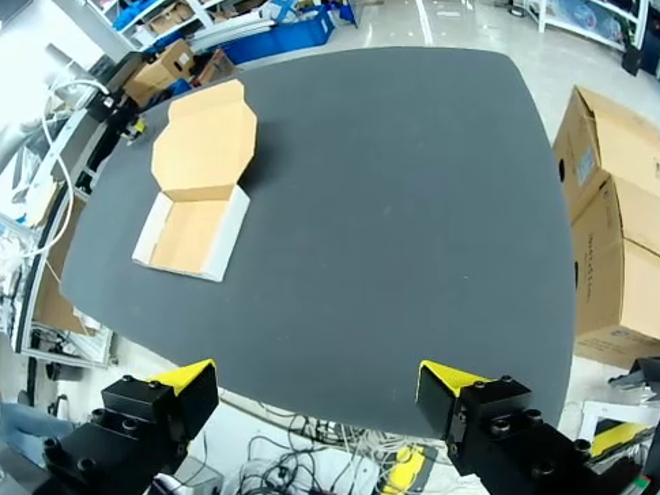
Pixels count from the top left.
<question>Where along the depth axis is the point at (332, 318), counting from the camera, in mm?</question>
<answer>333</answer>
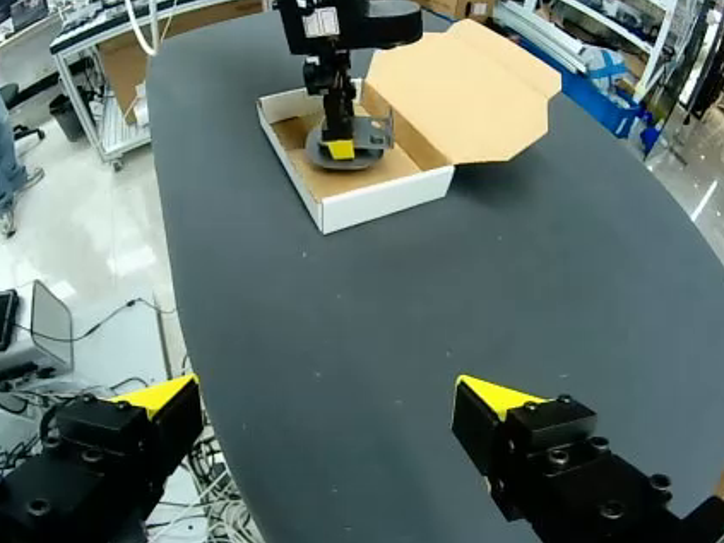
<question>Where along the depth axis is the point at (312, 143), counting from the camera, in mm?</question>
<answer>366</answer>
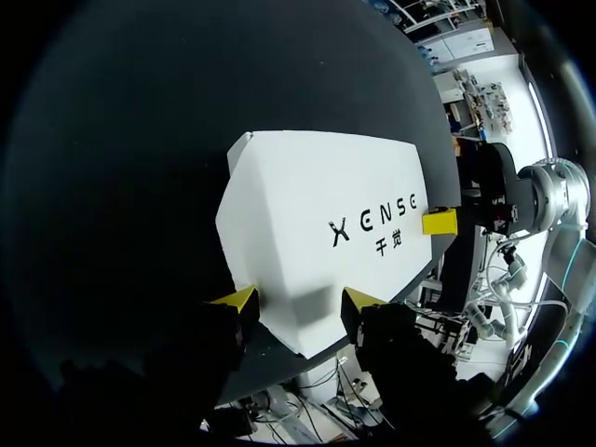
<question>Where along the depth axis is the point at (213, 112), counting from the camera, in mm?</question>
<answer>115</answer>
